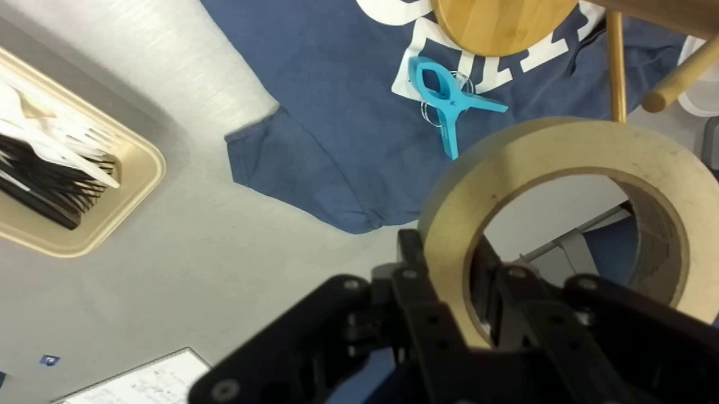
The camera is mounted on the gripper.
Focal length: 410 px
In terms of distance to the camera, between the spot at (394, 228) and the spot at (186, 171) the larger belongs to the spot at (394, 228).
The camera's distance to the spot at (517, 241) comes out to 633 millimeters.
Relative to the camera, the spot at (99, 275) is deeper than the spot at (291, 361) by 381 millimeters.
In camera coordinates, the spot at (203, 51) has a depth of 356 millimeters.
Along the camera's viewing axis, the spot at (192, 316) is 548 millimeters out.
